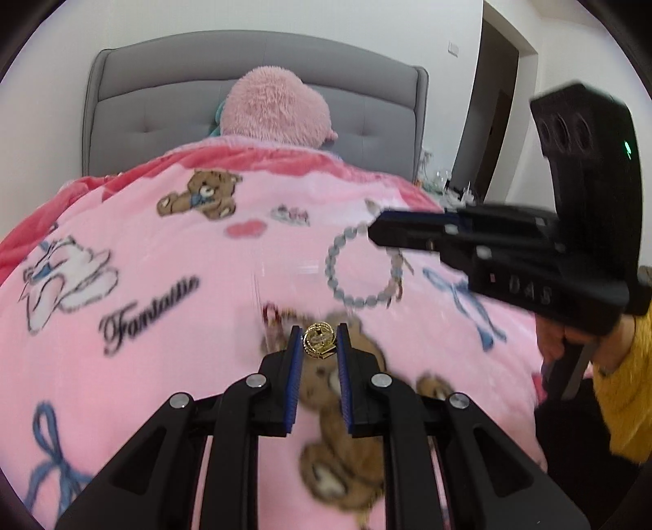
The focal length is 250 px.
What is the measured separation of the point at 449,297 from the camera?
395 mm

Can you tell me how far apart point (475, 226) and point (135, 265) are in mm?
417

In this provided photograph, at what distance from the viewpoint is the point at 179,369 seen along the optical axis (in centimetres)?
21.9

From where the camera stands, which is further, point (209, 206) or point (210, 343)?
point (209, 206)

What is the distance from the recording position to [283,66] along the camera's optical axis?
2.373 ft

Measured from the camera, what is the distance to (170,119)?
0.667 m

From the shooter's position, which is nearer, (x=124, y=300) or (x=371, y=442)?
(x=371, y=442)

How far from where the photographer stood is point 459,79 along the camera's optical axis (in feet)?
3.317

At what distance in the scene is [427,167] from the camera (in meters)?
1.333

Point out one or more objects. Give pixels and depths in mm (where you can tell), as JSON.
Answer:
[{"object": "dark doorway", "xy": [489, 102], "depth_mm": 2553}, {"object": "fluffy pink pillow", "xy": [273, 106], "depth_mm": 665}, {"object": "grey padded headboard", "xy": [163, 106], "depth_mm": 639}, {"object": "bracelet", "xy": [346, 294]}, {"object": "small gold ring-shaped brooch", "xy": [319, 341]}, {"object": "pink blanket", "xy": [163, 228], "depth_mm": 396}]

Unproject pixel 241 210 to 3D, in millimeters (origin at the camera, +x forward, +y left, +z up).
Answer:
(503, 173, 136)

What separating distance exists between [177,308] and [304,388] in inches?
7.22

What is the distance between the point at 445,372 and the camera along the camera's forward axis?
0.270m

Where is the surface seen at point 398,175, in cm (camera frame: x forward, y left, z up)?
(107.0, -35.4, 46.1)

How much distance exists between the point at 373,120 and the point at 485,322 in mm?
939

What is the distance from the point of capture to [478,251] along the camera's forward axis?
0.293ft

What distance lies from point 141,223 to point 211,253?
19.4 centimetres

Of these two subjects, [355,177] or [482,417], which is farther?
[355,177]
